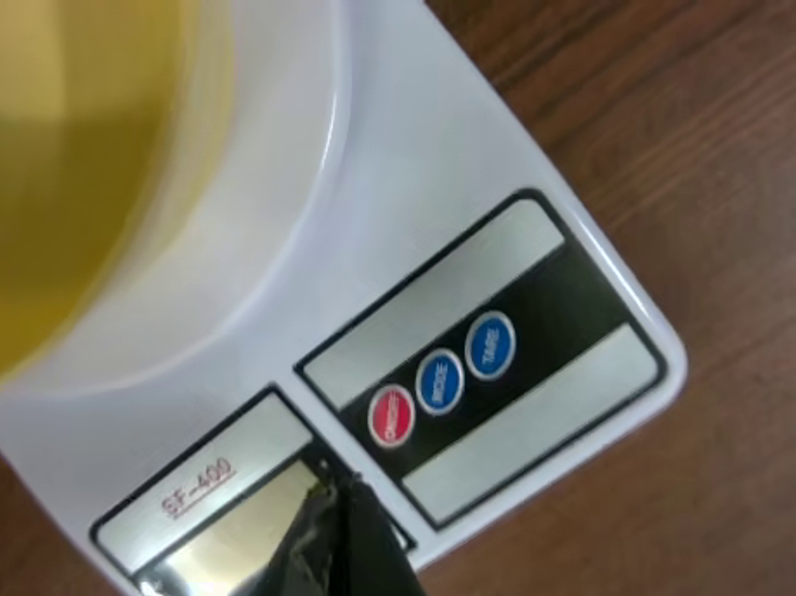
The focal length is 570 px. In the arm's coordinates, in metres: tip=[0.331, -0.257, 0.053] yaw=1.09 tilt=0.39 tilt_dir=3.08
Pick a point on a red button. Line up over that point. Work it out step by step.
Red button: pixel (392, 401)
Going straight down, the gripper lands at: (377, 435)
Gap right in the picture: about 0.004 m
Gap up in the picture: about 0.009 m
Picture right, in the arm's axes = (cos(yaw), sin(yaw)) = (cos(1.09), sin(1.09)) = (0.462, 0.887)
Picture up, in the arm's axes = (-sin(yaw), cos(yaw)) = (-0.887, 0.462)
Move = gap right * picture right + gap up * picture up = 0.004 * (0.462, 0.887) + 0.009 * (-0.887, 0.462) = (-0.006, 0.008) m
Goal = tip + move = (0.331, -0.257) + (-0.006, 0.008) = (0.325, -0.249) m
Length of the move = sqrt((-0.006)^2 + 0.008^2) = 0.010 m
Already lined up (within 0.02 m)? 0.010 < 0.02, so yes
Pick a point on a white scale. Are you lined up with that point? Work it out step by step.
White scale: pixel (392, 326)
Going straight down, the gripper lands at: (377, 435)
Gap right in the picture: about 0.004 m
Gap up in the picture: about 0.027 m
Picture right, in the arm's axes = (cos(yaw), sin(yaw)) = (cos(1.09), sin(1.09)) = (0.462, 0.887)
Picture up, in the arm's axes = (-sin(yaw), cos(yaw)) = (-0.887, 0.462)
Move = gap right * picture right + gap up * picture up = 0.004 * (0.462, 0.887) + 0.027 * (-0.887, 0.462) = (-0.022, 0.016) m
Goal = tip + move = (0.331, -0.257) + (-0.022, 0.016) = (0.309, -0.241) m
Length of the move = sqrt((-0.022)^2 + 0.016^2) = 0.027 m
Lined up (within 0.02 m)? 0.027 >= 0.02, so no
